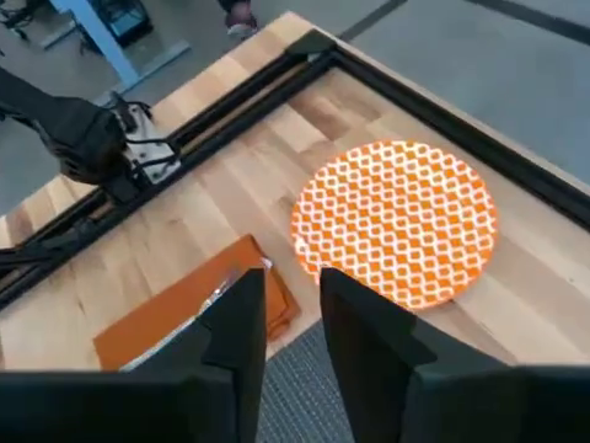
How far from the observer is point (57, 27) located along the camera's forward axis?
2.573 meters

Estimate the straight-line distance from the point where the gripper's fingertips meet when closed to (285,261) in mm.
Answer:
366

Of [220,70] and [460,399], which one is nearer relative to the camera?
[460,399]

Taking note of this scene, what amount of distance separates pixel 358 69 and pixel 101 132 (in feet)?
1.213

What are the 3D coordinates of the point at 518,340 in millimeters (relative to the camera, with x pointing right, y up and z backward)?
(199, -107, -376)

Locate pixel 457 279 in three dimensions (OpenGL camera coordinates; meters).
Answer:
(0.157, -0.057, -0.402)

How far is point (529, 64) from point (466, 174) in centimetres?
131.1

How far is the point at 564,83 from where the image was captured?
4.612ft

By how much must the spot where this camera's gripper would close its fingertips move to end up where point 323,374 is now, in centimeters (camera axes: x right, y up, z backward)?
(2.7, -13.4, -29.0)

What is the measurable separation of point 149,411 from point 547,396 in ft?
0.117

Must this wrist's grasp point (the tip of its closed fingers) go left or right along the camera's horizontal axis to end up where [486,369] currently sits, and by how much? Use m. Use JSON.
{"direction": "right", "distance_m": 0.027}

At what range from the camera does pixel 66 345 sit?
488mm

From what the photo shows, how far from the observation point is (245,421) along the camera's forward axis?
0.066 metres

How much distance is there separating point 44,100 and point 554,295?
574mm

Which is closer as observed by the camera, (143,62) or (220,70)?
(220,70)

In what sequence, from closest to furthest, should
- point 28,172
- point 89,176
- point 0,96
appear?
point 0,96 < point 89,176 < point 28,172

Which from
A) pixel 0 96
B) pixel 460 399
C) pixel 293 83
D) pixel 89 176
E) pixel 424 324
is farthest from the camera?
pixel 293 83

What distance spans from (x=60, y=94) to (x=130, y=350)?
7.433ft

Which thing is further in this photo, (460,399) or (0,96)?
(0,96)

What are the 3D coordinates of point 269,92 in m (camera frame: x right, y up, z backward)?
(-0.040, 0.198, -0.611)

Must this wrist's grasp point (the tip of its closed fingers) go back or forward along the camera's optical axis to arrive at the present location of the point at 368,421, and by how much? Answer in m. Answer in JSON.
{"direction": "back", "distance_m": 0.032}

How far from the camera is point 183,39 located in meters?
2.123

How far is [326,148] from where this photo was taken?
1.790ft

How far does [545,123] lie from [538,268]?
3.804 feet

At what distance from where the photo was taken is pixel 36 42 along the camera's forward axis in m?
2.571

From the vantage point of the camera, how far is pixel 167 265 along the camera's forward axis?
0.511 m

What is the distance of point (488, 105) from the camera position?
1.437 meters
